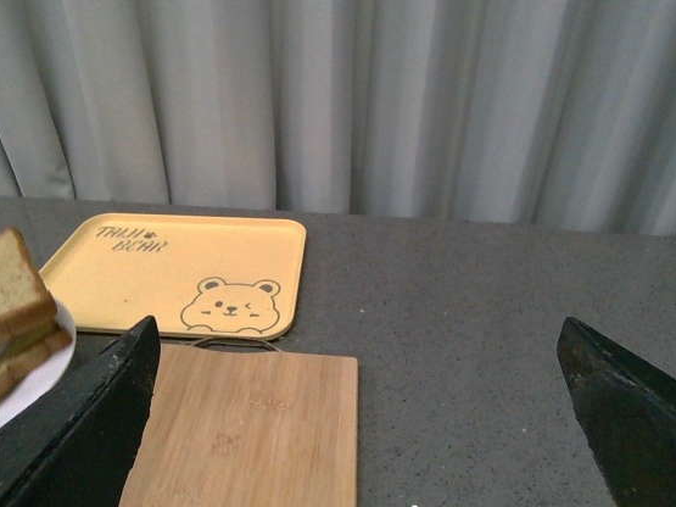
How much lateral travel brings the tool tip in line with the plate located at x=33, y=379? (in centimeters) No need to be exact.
The horizontal offset in the image from the tool tip to the plate located at x=33, y=379 is 22 cm to the left.
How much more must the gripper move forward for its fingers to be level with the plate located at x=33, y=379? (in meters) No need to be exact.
The approach depth from the fingertips to the plate located at x=33, y=379 is about 0.18 m.
